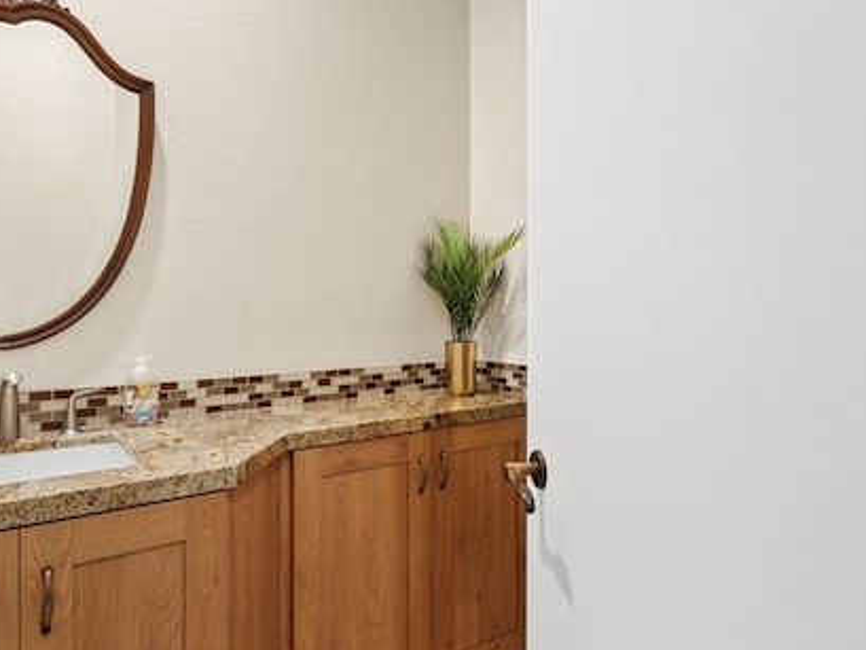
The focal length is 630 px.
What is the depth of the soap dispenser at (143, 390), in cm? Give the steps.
Endpoints: (141, 355), (141, 425)
Actual size: about 20.1 cm
Apparent size = 425 - 355 = 70 px
Depth = focal length * actual size / apparent size = 630 * 20.1 / 70 = 180.9 cm
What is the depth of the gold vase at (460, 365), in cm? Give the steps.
Endpoints: (461, 340), (461, 396)
Actual size: about 20.8 cm
Apparent size = 396 - 340 = 56 px
Depth = focal length * actual size / apparent size = 630 * 20.8 / 56 = 234.0 cm
